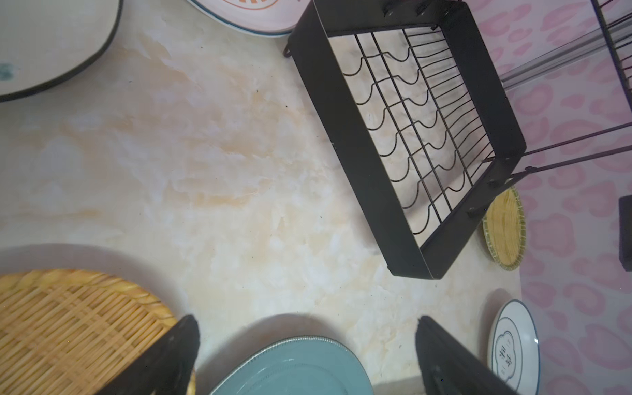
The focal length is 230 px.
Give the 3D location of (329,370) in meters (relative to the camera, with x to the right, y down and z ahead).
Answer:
(0.015, 0.171, 0.243)

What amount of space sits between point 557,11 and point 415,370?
661 mm

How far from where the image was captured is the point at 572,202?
0.536 m

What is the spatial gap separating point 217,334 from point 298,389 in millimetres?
101

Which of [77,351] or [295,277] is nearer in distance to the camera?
[77,351]

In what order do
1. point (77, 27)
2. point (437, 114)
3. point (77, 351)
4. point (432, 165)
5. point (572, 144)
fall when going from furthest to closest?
point (572, 144) → point (437, 114) → point (432, 165) → point (77, 27) → point (77, 351)

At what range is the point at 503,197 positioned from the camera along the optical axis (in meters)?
0.510

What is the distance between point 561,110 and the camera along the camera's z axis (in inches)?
22.13

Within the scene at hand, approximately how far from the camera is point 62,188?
159 millimetres

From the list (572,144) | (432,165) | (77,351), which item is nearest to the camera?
(77,351)

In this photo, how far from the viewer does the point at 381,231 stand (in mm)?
258

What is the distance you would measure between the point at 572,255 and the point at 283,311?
66.0 centimetres

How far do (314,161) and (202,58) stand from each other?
151mm

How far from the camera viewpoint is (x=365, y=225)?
30.8 centimetres

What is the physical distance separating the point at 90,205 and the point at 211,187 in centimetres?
8.8

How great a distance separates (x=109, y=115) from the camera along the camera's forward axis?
0.178 m

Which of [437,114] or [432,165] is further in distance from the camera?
[437,114]

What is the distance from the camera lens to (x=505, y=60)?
58.5 cm

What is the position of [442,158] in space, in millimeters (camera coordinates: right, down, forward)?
(224, -65, 421)

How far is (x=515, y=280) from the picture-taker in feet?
1.736

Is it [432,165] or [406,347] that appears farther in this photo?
[432,165]

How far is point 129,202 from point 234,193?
8.5 centimetres

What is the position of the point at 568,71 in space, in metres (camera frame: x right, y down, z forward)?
(0.579, -0.271, 0.559)
